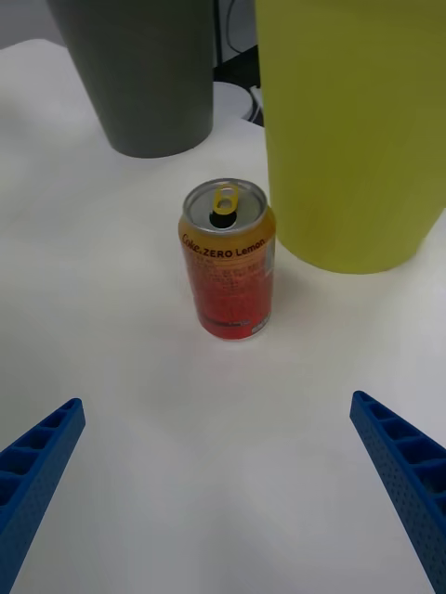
Between the spot at pixel <170, 433> and the can located at <227, 261>, the one that lies farther from the camera is the spot at pixel <170, 433>.
Of the spot at pixel <246, 32> and the spot at pixel <177, 151>, the camera is closer to the spot at pixel <177, 151>.
The spot at pixel <21, 245> has a depth from the camera of 41.0 cm.
Going straight from the can located at <227, 261> to the spot at pixel <246, 32> covers 260.4 cm.
The spot at pixel <67, 193> and the spot at pixel <21, 245> are 10.0 cm apart.
The distance from the spot at pixel <163, 254> to the spot at pixel <182, 190> is 11.0 cm.
The depth of the spot at pixel <67, 193> is 46.9 cm.
